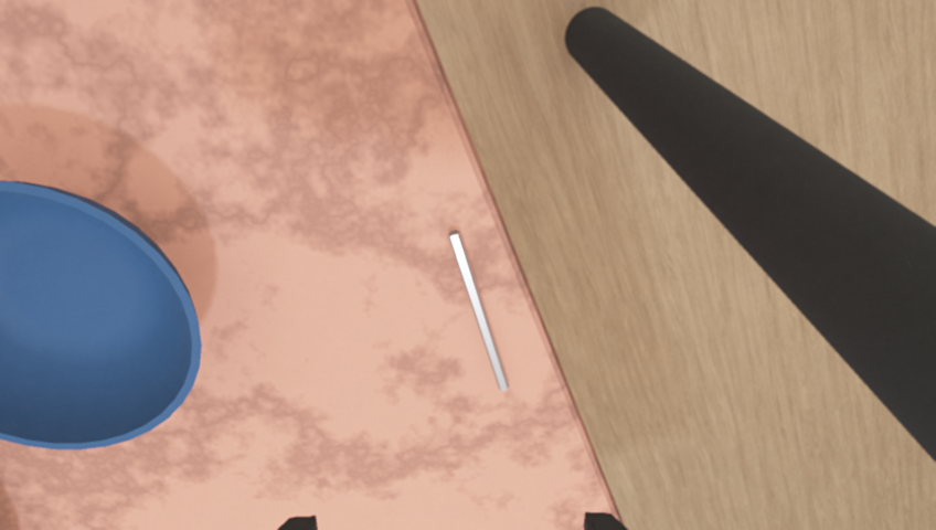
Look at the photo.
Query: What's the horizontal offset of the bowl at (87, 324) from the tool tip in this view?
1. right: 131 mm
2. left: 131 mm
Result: 2
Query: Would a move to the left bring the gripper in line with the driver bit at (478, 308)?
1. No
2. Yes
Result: 1
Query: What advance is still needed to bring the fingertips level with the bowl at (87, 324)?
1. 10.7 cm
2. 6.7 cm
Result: 1
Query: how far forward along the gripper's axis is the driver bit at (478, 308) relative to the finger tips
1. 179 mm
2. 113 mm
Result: 2
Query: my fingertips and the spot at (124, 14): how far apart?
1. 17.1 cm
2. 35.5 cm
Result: 1
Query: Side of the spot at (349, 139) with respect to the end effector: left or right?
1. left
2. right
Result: 1
